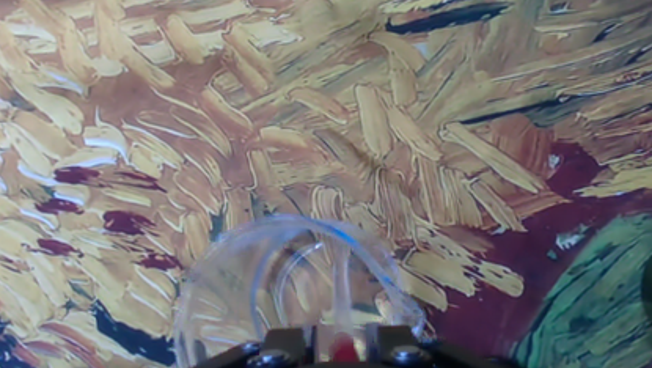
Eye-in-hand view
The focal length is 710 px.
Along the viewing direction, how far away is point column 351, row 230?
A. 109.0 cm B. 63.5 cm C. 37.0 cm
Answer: C
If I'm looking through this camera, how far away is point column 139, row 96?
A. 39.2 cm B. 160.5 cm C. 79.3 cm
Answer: A
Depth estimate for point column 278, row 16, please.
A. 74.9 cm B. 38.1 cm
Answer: B
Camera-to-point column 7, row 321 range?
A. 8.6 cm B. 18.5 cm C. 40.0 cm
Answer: C
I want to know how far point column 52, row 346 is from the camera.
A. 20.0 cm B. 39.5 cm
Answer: B
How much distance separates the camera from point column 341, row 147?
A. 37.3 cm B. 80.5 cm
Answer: A
